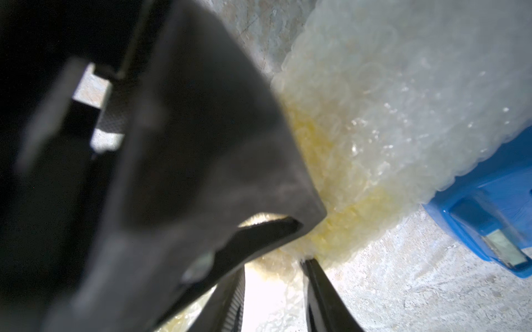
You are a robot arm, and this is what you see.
Sideways move to line up with the blue tape dispenser located at (486, 207), please. [cm] Count left as positive. -11.7
The blue tape dispenser located at (486, 207) — how far ahead of the fingertips along the approach axis (cm)? 1.9
